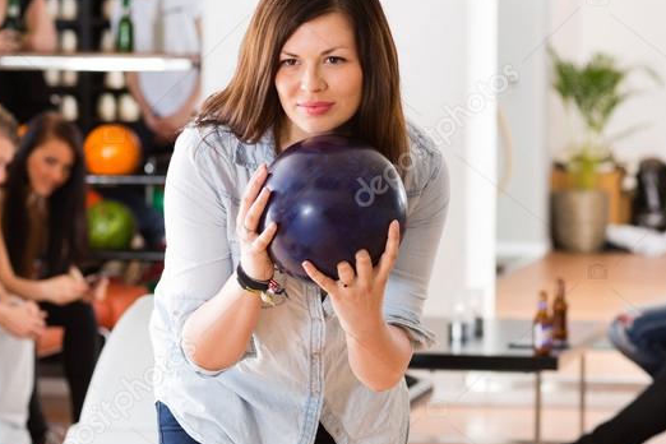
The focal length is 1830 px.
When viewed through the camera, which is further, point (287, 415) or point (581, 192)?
point (581, 192)

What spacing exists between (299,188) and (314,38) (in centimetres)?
21

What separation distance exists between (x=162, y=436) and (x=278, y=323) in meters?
0.21

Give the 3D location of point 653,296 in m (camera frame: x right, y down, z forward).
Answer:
(1.69, 0.39, 9.59)

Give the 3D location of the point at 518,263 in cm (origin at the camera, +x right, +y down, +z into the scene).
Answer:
(117, 26, 1146)

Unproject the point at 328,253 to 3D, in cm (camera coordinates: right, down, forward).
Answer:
(0, 3, 204)

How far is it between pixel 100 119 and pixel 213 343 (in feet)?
27.0

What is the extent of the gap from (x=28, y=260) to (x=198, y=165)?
381 cm

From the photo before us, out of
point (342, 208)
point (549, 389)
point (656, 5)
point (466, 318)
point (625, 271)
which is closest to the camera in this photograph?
point (342, 208)

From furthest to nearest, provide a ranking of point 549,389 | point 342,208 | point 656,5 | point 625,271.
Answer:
1. point 656,5
2. point 625,271
3. point 549,389
4. point 342,208

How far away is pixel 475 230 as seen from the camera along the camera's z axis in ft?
22.1

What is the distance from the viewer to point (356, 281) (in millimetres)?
2067

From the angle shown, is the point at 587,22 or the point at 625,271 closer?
the point at 625,271

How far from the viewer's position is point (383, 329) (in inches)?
83.7

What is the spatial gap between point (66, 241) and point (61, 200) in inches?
5.3

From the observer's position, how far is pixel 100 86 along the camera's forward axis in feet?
34.1

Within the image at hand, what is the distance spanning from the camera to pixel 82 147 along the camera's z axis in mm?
5803

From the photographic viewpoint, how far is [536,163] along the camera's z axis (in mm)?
12028

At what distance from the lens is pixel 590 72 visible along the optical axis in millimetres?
12350

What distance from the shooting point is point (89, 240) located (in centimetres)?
658

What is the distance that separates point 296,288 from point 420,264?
0.52 ft

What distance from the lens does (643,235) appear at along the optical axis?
12346mm

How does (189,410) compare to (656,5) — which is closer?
(189,410)
